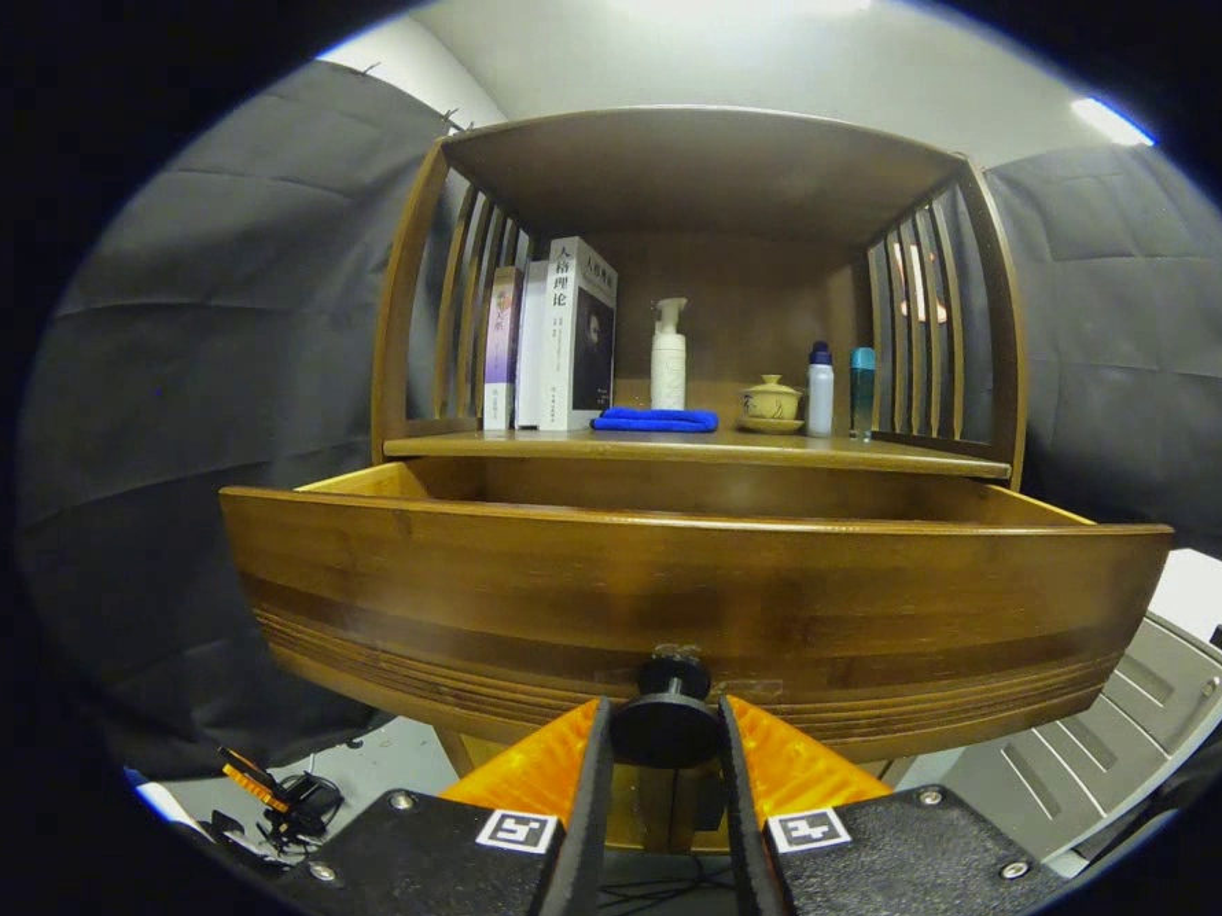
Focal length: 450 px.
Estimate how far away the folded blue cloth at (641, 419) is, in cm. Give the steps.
True span ≈ 13.8 cm
Edge pixels: (598, 418), (718, 422)
Span in pixels = √((718 − 598)² + (422 − 418)²) = 120 px
Depth = focal length × true span / span in pixels = 450 × 13.8 / 120 = 51.8 cm
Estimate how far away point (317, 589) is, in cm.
15.5
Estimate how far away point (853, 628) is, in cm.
14.0
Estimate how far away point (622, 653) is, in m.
0.15
